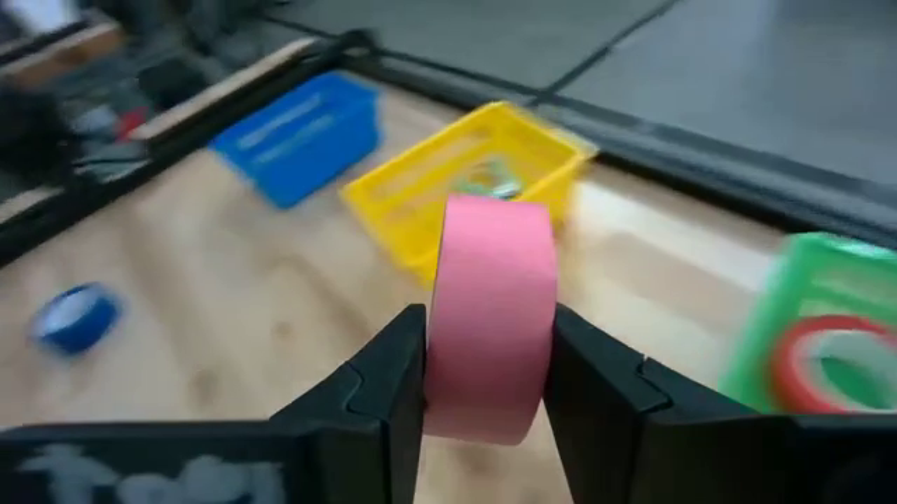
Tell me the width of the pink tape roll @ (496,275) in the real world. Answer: 2.4 centimeters
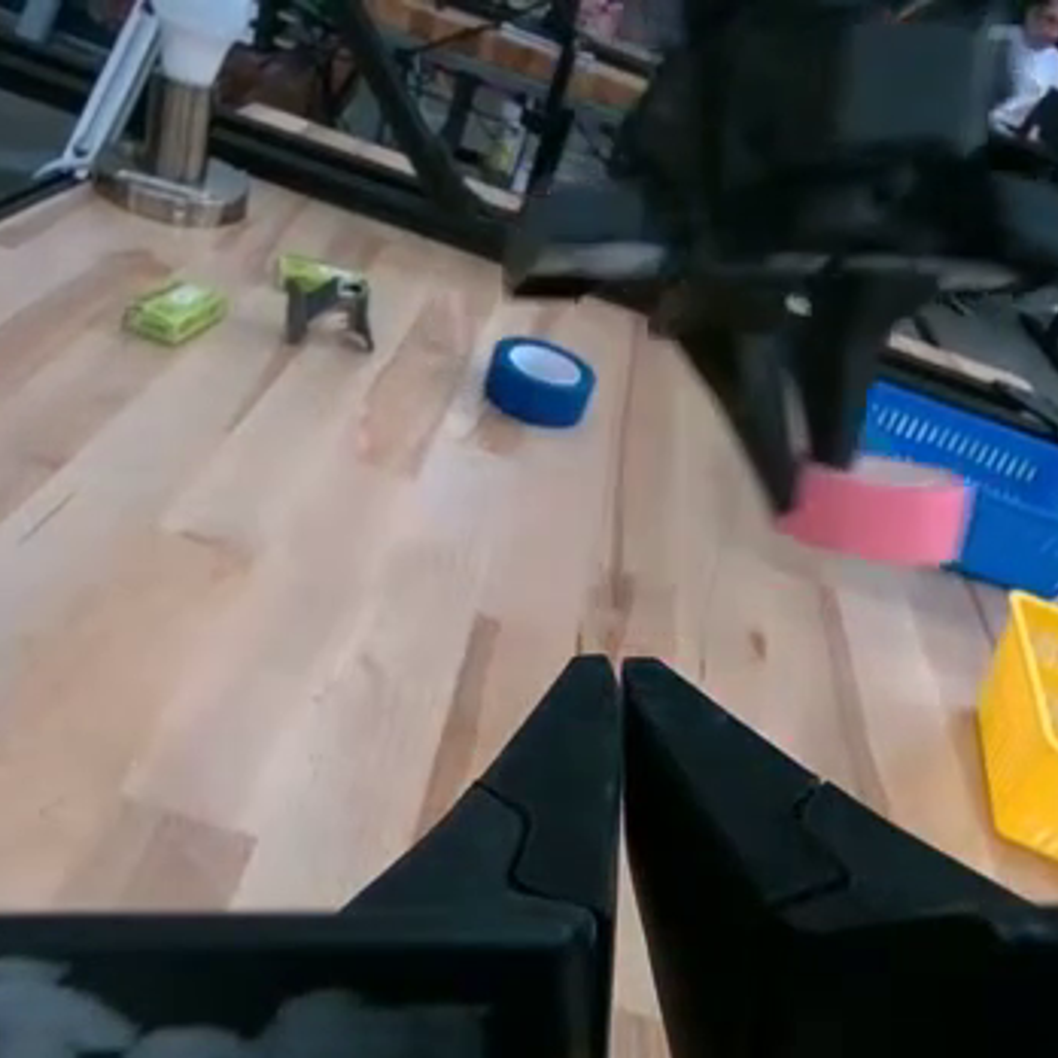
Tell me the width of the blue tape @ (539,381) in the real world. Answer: 5.8 centimeters
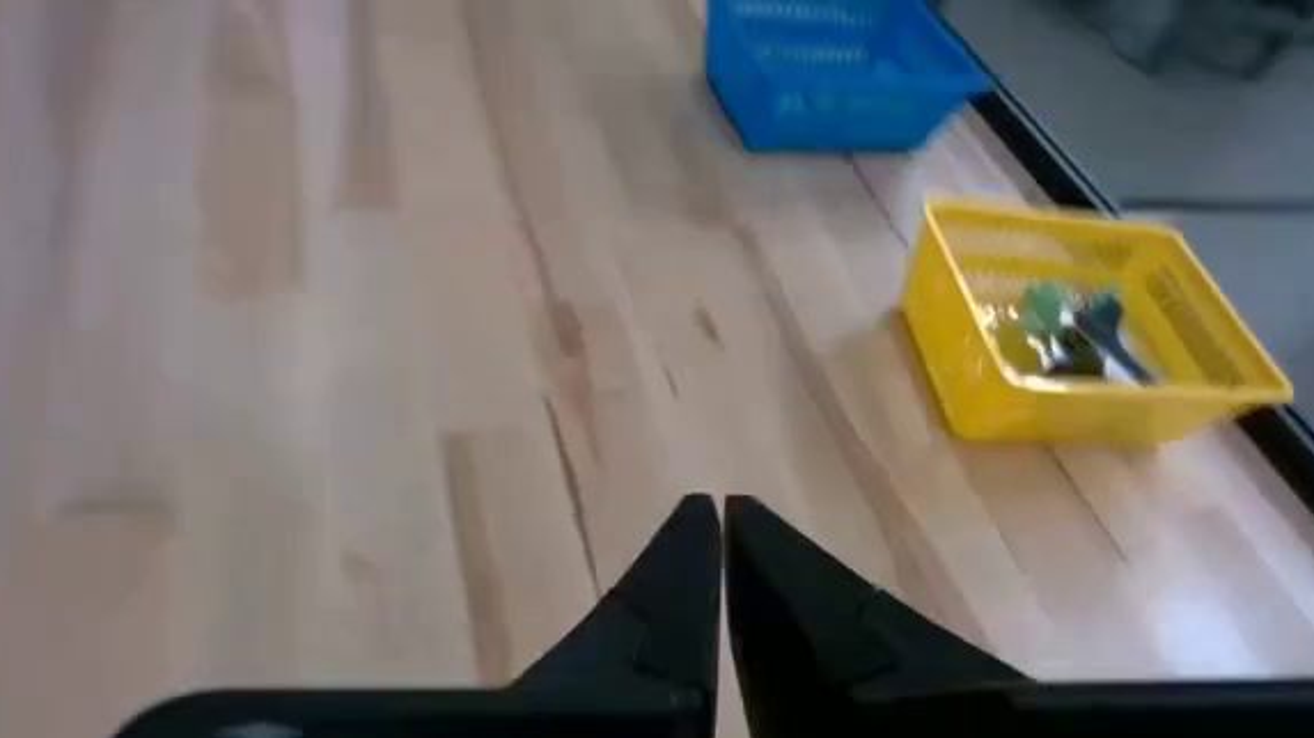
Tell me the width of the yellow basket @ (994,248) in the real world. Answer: 15.4 centimeters
